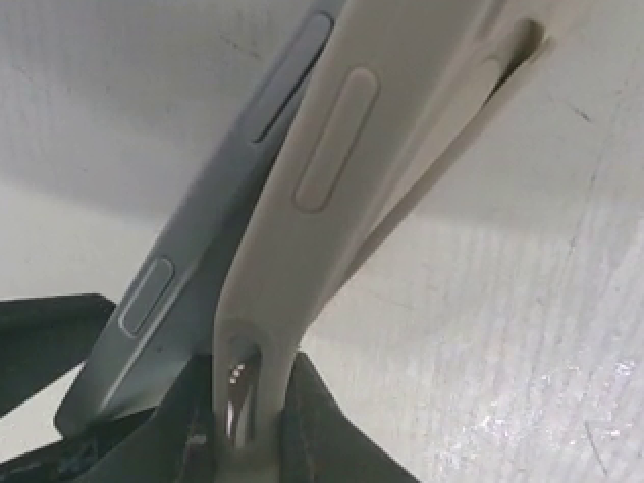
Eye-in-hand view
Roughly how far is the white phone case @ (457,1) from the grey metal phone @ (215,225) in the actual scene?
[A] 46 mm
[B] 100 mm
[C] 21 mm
A
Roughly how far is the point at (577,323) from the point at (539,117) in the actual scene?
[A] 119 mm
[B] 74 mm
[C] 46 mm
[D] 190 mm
C
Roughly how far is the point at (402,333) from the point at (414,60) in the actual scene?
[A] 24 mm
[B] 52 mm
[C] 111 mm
C
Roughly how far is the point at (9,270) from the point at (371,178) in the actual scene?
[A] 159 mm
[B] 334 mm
A
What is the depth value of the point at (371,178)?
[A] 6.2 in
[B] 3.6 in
B
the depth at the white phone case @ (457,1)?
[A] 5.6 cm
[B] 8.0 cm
B
